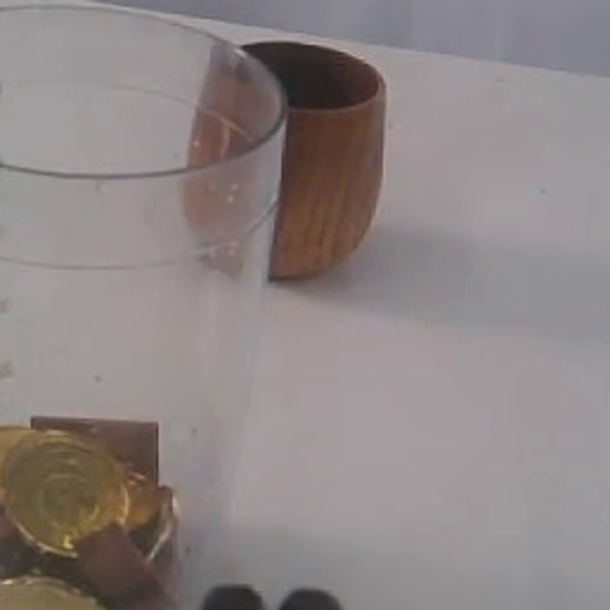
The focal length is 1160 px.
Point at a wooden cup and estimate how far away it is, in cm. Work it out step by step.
Pixel: (339, 98)
Edge pixels: (313, 47), (336, 263)
Span in pixels = sqrt((336 - 313)^2 + (263 - 47)^2) = 217 px
Real span ≈ 8.6 cm
Depth = focal length * real span / span in pixels = 1160 * 8.6 / 217 = 46.0 cm
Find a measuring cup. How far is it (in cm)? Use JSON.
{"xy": [145, 247], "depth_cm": 22.7}
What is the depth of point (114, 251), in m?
0.225
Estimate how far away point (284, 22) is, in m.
0.744
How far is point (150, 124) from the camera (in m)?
0.288
